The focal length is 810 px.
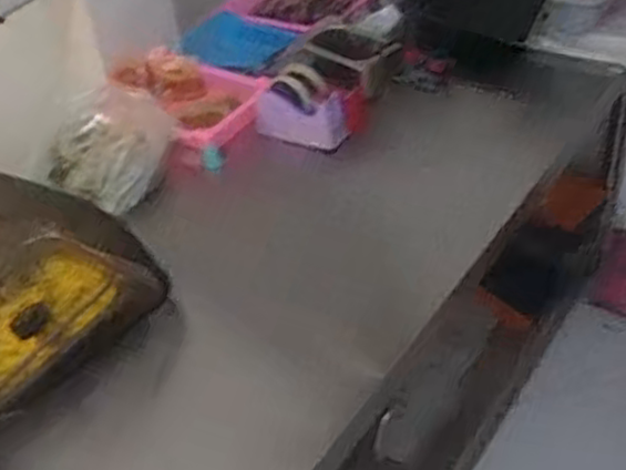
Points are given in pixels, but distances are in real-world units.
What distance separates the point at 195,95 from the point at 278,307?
422mm

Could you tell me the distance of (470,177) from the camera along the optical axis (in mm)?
1361

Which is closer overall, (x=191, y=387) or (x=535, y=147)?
(x=191, y=387)

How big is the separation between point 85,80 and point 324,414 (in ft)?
2.190

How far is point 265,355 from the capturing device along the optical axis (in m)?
1.202

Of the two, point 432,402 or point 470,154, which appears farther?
point 432,402

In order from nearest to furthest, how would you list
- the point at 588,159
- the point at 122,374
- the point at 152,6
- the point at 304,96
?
the point at 122,374 → the point at 304,96 → the point at 588,159 → the point at 152,6

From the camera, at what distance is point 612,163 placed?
4.837ft

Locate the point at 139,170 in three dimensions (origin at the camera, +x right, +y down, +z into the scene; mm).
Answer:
(-266, -99, 1235)

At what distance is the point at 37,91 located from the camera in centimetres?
132.3

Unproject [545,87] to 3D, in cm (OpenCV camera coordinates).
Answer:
(37.0, -23.6, 127.8)

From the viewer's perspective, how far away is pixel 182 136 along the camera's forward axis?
1288 millimetres

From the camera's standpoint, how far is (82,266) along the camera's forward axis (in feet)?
3.608

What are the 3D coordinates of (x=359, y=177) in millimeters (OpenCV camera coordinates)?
(76, -93, 1309)

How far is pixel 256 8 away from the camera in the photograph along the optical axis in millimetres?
1482

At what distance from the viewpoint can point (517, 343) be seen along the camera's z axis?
1.624 meters

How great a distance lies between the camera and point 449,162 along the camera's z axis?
4.335 feet

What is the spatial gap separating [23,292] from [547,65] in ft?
2.793

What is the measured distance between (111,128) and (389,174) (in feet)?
1.469

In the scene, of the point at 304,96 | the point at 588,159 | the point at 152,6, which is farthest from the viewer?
the point at 152,6

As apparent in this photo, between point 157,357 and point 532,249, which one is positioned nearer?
point 157,357

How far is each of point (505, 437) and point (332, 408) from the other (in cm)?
49.5

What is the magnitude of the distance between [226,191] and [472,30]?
0.472 metres
